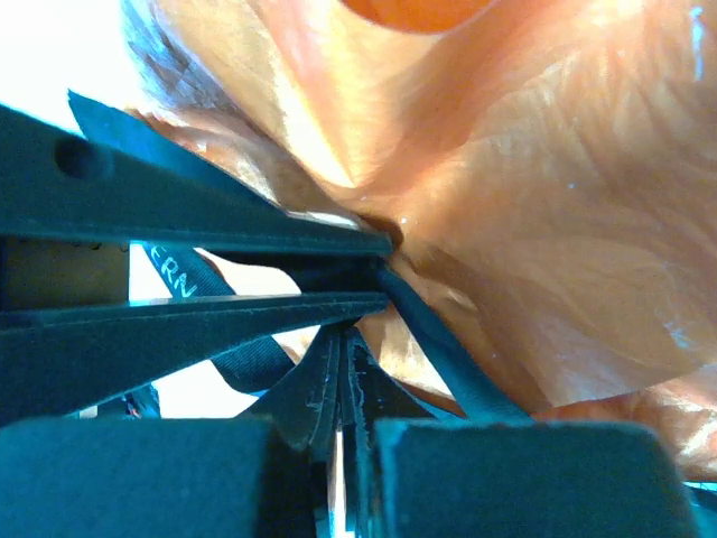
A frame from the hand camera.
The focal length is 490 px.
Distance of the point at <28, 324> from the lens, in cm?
8.0 centimetres.
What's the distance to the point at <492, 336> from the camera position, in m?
0.122 metres.
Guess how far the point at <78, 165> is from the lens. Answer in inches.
3.4 inches.
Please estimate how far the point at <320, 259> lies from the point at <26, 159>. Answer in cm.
7.5 centimetres.
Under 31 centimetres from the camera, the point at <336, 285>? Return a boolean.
True
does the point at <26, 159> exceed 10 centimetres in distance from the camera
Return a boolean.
False
